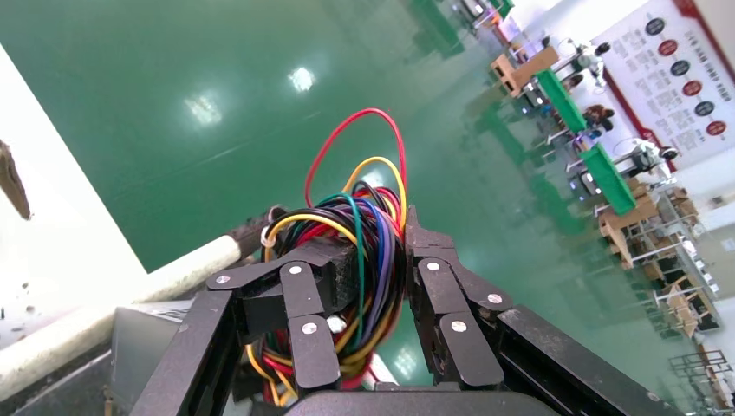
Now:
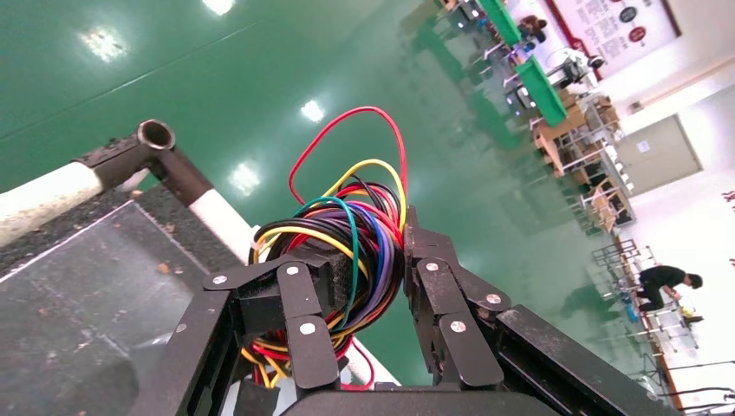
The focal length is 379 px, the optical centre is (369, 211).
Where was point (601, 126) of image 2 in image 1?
[676, 219]
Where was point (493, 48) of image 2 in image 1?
[557, 134]
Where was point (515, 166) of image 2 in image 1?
[577, 253]
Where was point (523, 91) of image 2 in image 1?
[588, 177]
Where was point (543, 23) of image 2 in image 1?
[610, 113]
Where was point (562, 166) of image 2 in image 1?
[631, 258]
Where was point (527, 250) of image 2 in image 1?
[589, 346]
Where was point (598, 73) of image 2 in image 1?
[671, 164]
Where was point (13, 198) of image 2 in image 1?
[185, 261]
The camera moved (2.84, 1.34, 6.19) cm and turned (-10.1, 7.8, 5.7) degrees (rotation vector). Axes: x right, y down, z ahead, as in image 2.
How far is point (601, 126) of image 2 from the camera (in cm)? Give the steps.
Same point in image 1: (676, 219)
Lens distortion: small
Without the rotation = (676, 219) rotated by (10.1, -7.8, -5.7) degrees = (599, 128)
Disparity in x = 599 - 601 = -2 px, too small to triangulate
Depth by eye: about 523.6 cm
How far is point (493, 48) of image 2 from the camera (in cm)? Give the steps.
Same point in image 1: (557, 134)
Lens distortion: small
Without the rotation = (557, 134) rotated by (10.1, -7.8, -5.7) degrees = (493, 51)
Disparity in y = 51 - 48 = 3 px, too small to triangulate
Depth by eye: about 461.8 cm
